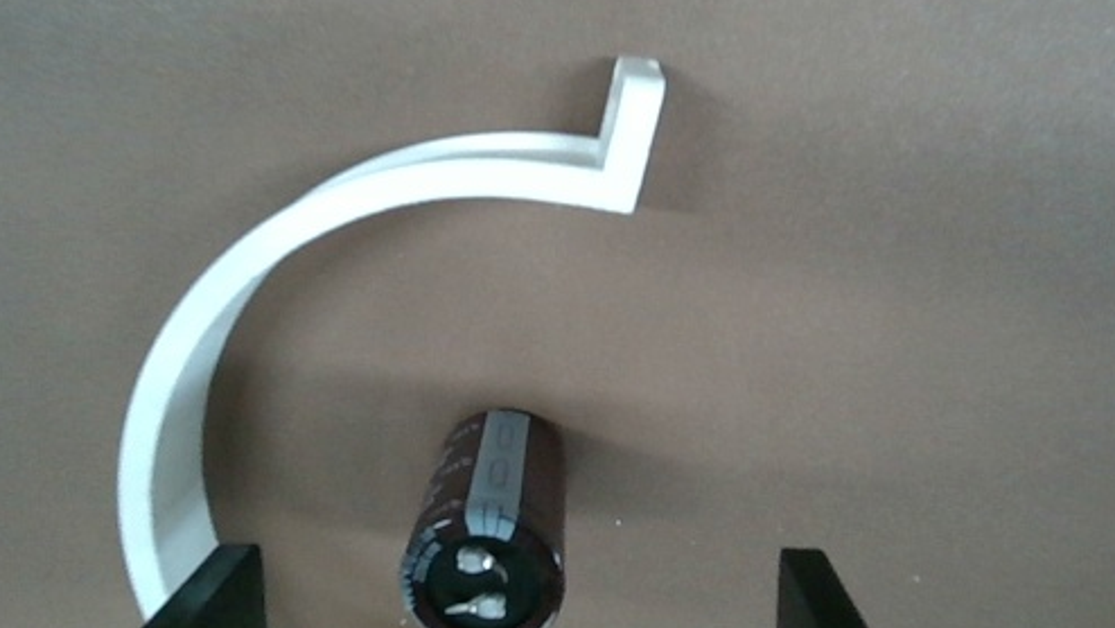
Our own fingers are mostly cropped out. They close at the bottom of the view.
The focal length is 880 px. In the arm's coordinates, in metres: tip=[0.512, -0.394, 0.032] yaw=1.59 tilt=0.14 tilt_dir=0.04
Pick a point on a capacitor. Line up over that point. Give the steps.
Capacitor: pixel (481, 574)
Going straight down, the gripper lands at: (521, 598)
Error right in the picture ≈ -0.006 m
Error up in the picture ≈ 0.010 m
Picture right, in the arm's axes = (cos(yaw), sin(yaw)) = (cos(1.59), sin(1.59)) = (-0.019, 1.000)
Picture up, in the arm's axes = (-sin(yaw), cos(yaw)) = (-1.000, -0.019)
Move = error right * picture right + error up * picture up = -0.006 * (-0.019, 1.000) + 0.010 * (-1.000, -0.019) = (-0.010, -0.006) m
Target = tip + move = (0.512, -0.394) + (-0.010, -0.006) = (0.502, -0.400) m
Distance to move = sqrt((-0.010)^2 + (-0.006)^2) = 0.012 m
Lined up already (within 0.02 m)? 0.012 < 0.02, so yes
